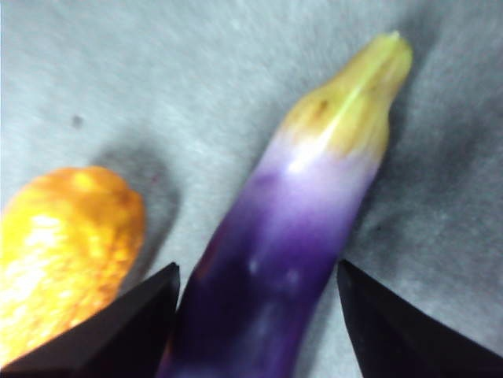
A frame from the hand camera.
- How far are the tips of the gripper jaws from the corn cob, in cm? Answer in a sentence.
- The corn cob sits 6.6 centimeters from the gripper's fingertips.
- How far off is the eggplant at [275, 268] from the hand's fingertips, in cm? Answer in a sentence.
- Measured at the fingertips, my distance to the eggplant is 3.0 centimeters.
